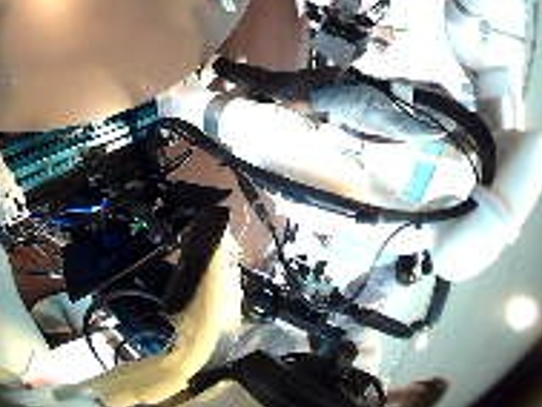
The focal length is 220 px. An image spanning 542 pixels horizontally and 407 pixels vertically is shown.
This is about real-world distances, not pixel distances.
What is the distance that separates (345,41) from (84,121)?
1.220ft

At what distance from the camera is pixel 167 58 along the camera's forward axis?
0.275m

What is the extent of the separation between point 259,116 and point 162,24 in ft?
0.741

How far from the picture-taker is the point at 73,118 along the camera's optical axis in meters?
0.210

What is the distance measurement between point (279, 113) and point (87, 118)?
0.999 ft

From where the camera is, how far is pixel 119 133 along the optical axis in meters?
0.352

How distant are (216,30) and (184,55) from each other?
0.321 ft

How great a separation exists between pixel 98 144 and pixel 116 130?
0.045 metres

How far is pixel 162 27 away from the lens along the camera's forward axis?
0.750 ft

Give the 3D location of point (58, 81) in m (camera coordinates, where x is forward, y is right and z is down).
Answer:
(0.162, -0.268, -0.117)

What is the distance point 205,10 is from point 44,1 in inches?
11.10

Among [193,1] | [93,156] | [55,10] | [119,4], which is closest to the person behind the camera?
[55,10]

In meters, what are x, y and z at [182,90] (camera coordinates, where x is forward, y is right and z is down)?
(0.388, -0.187, -0.225)

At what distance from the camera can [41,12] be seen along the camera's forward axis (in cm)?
8.8

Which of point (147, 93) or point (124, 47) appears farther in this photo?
point (147, 93)

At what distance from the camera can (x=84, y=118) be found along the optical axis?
22.4cm

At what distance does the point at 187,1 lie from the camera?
231 mm

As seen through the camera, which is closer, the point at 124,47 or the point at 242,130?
the point at 124,47

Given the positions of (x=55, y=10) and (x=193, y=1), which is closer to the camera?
(x=55, y=10)

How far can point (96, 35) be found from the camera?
0.531ft

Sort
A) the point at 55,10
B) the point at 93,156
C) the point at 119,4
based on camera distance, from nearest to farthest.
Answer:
1. the point at 55,10
2. the point at 119,4
3. the point at 93,156

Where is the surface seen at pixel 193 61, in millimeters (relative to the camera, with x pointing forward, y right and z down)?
(323, -143, -252)

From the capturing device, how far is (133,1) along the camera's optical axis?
0.544 feet
